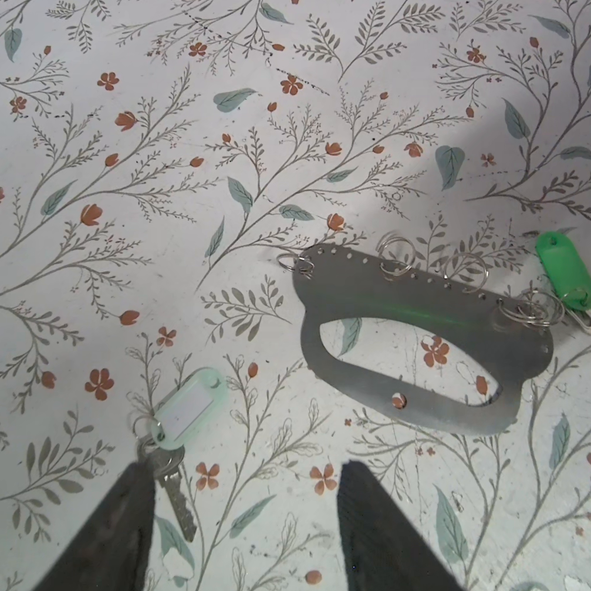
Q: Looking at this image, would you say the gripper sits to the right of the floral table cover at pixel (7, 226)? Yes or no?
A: yes
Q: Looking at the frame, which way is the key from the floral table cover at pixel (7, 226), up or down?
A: down
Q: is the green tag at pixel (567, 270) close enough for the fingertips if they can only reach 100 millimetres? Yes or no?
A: no
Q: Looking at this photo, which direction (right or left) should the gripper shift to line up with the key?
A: left
